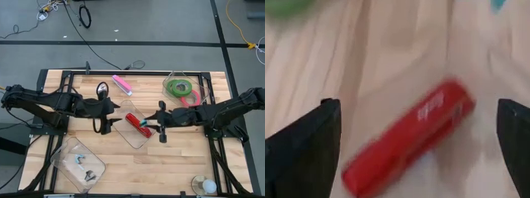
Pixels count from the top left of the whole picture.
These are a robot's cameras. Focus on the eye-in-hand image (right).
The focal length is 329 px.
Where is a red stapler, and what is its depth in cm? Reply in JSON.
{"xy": [408, 140], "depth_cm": 34.0}
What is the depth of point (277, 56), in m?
0.494
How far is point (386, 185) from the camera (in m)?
0.356
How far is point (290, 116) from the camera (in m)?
0.434
